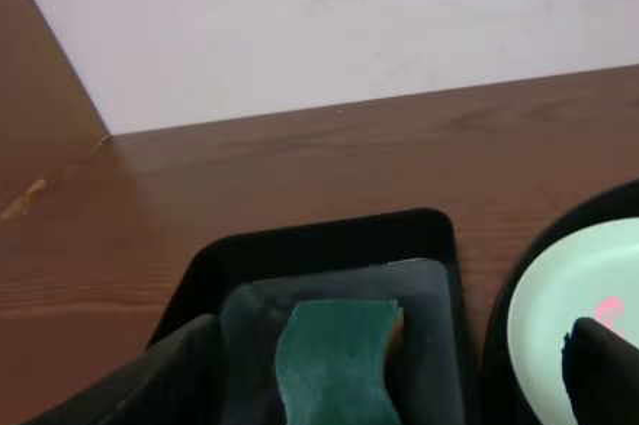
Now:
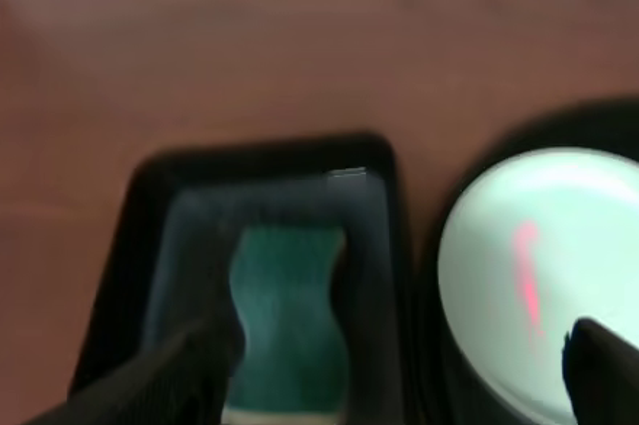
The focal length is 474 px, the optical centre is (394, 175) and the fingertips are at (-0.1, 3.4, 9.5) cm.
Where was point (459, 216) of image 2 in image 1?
[526, 288]
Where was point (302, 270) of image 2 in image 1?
[354, 341]
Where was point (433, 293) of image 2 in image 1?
[504, 364]
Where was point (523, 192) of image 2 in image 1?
[595, 264]
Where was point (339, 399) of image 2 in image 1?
out of view
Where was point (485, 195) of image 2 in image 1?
[552, 267]
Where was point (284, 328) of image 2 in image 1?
[331, 403]
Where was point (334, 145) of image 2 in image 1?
[390, 220]
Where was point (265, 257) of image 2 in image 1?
[313, 328]
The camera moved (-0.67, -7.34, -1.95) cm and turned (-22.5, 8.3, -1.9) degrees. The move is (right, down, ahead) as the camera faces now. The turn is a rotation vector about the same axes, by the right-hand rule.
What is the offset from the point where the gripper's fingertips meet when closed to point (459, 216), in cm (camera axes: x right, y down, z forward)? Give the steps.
Match in image 1: (526, 288)
Lens distortion: small
Without the rotation = (526, 288) rotated by (22.5, -8.3, 1.9) degrees = (452, 101)
Shift in y = 101 - 216 = -115 px
Pixels from centre = 101 - 175 = -74 px
Depth = (focal length * move down - pixels from centre * move ahead) / shift = (474 * (-7.34) - (-74) * (-1.95)) / (-115) = (-3479.16 - 144.3) / (-115) = -3623.46 / (-115) = 31.5 cm
Right of the camera = (x - centre x) * depth / focal length = (459 - 394) * 31.5 / 474 = 4.3 cm
Down from the camera = (y - centre y) * depth / focal length = (216 - 175) * 31.5 / 474 = 2.7 cm
Offset = (right, down, depth) - fingertips = (4.3, 2.7, 31.5) - (-0.1, 3.4, 9.5) = (4.4, -0.7, 22.0) cm
Is that point where the fingertips would close? no
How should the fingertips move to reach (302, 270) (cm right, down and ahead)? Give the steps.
Match in image 1: (354, 341)
Lens distortion: small
Without the rotation = (354, 341) rotated by (22.5, -8.3, 1.9) degrees = (285, 147)
Shift in y = 147 - 270 = -123 px
Pixels from centre = 147 - 175 = -28 px
Depth = (focal length * move down - pixels from centre * move ahead) / shift = (474 * (-7.34) - (-28) * (-1.95)) / (-123) = (-3479.16 - 54.6) / (-123) = -3533.76 / (-123) = 28.7 cm
Right of the camera = (x - centre x) * depth / focal length = (302 - 394) * 28.7 / 474 = -5.6 cm
Down from the camera = (y - centre y) * depth / focal length = (270 - 175) * 28.7 / 474 = 5.8 cm
Offset = (right, down, depth) - fingertips = (-5.6, 5.8, 28.7) - (-0.1, 3.4, 9.5) = (-5.5, 2.4, 19.2) cm
Is that point where the fingertips would close? no
